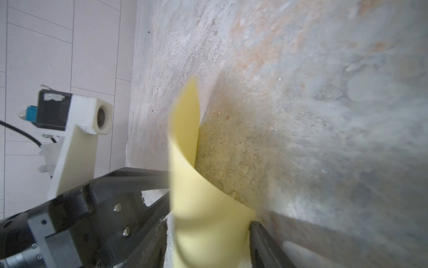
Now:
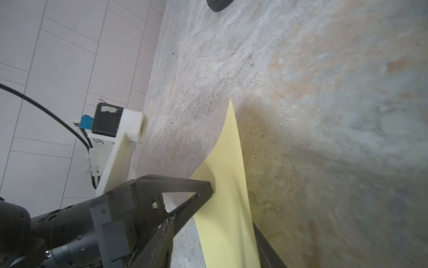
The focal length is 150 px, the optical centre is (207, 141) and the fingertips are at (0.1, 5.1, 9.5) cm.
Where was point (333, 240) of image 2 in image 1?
[293, 233]
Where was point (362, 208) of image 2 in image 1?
[323, 198]
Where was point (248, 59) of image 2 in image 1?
[212, 26]
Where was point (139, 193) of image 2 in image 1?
[96, 196]
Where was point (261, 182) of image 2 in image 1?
[227, 169]
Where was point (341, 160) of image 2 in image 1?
[302, 140]
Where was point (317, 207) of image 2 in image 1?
[279, 196]
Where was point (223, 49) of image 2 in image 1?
[189, 18]
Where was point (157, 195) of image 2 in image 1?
[125, 194]
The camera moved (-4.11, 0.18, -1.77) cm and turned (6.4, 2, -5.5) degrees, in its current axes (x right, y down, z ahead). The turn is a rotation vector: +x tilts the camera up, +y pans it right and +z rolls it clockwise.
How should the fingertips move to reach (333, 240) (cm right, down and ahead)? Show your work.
In image 1: (293, 233)
Lens distortion: small
Corrected for the turn = (293, 233) rotated by (-6.4, -2, 5.5) degrees = (282, 264)
Disparity in x = 282 - 333 = -51 px
Pixels from centre = 282 - 207 = 75 px
Depth = (focal length × move right - pixels from centre × move ahead) / disparity = (150 × (-4.11) - 75 × (-1.77)) / (-51) = (-616.5 - (-132.75)) / (-51) = -483.75 / (-51) = 9.5 cm
Right of the camera ≈ 8.0 cm
Down from the camera ≈ 5.8 cm
Offset = (right, down, depth) - fingertips = (8.0, 5.8, 9.5) - (0.1, 5.1, 9.5) = (7.9, 0.7, 0.0) cm
Between the fingers? no
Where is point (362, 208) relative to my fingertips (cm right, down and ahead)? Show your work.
In image 1: (323, 198)
Lens distortion: small
Corrected for the turn = (323, 198) rotated by (-6.4, -2, 5.5) degrees = (314, 227)
Disparity in x = 314 - 362 = -48 px
Pixels from centre = 314 - 207 = 107 px
Depth = (focal length × move right - pixels from centre × move ahead) / disparity = (150 × (-4.11) - 107 × (-1.77)) / (-48) = (-616.5 - (-189.39)) / (-48) = -427.11 / (-48) = 8.9 cm
Right of the camera ≈ 9.3 cm
Down from the camera ≈ 3.7 cm
Offset = (right, down, depth) - fingertips = (9.3, 3.7, 8.9) - (0.1, 5.1, 9.5) = (9.2, -1.4, -0.6) cm
Between the fingers? no
